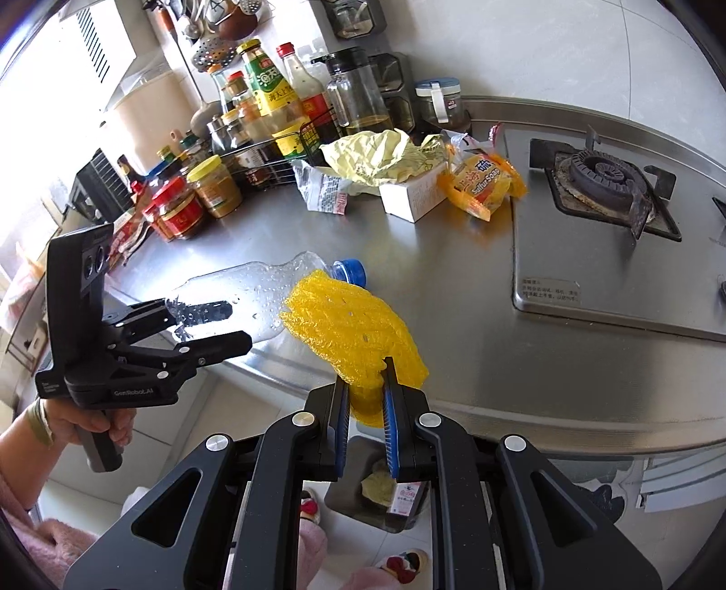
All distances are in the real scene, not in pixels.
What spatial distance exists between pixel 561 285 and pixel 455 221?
5.25 inches

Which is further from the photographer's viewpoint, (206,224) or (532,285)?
(206,224)

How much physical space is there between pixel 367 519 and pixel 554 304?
1.911 feet

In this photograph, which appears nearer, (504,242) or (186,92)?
(504,242)

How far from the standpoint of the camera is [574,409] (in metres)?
0.135

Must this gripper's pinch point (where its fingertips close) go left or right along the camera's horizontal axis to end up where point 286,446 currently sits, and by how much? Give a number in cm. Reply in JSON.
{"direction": "left", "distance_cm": 2.1}

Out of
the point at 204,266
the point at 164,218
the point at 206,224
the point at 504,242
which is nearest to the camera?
the point at 504,242

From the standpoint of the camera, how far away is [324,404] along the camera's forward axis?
0.089 m

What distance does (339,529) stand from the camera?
0.714 m

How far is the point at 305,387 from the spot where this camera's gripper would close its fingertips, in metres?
0.094

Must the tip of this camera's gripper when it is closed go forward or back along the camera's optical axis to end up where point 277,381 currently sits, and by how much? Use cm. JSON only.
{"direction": "forward", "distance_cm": 8.9}

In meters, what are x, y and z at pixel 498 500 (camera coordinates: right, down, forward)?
(0.037, 0.054, 0.053)

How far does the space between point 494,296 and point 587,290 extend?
0.084 metres

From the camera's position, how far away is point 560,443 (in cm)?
12.6

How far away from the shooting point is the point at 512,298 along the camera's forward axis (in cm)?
20.2

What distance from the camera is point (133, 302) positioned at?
0.394 m

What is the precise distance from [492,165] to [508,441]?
0.903 feet

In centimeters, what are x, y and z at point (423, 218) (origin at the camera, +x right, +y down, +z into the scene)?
(6.8, -8.9, 29.6)

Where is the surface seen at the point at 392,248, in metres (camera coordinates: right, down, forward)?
(0.031, -0.050, 0.276)

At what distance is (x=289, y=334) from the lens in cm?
24.3

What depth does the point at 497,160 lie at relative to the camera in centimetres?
25.9

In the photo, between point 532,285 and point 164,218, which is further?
point 164,218

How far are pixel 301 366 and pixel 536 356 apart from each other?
18.0 centimetres

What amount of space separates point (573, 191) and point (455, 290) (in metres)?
0.215

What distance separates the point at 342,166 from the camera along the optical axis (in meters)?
0.265

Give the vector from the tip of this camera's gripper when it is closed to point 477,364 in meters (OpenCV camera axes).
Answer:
(0.079, 0.009, 0.051)

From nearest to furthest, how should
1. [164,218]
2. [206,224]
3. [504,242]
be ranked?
1. [504,242]
2. [164,218]
3. [206,224]
